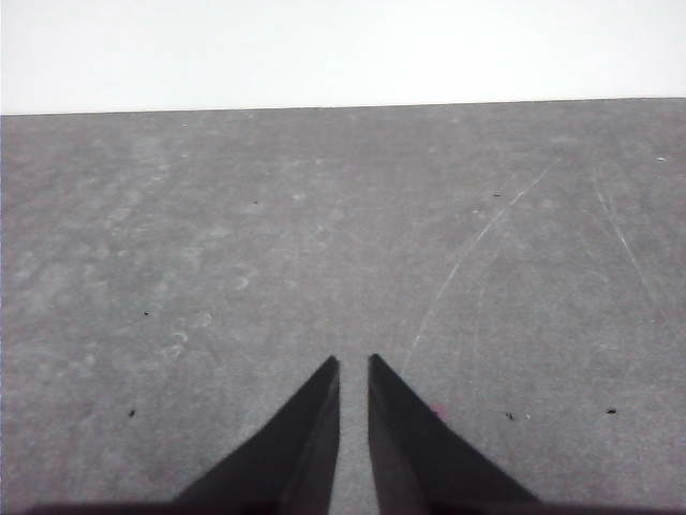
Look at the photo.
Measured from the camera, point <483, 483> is 70 mm away.
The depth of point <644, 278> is 343 mm.
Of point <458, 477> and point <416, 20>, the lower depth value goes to point <458, 477>.
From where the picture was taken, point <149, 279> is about 354 mm away.
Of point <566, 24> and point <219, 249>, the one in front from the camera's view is point <219, 249>.
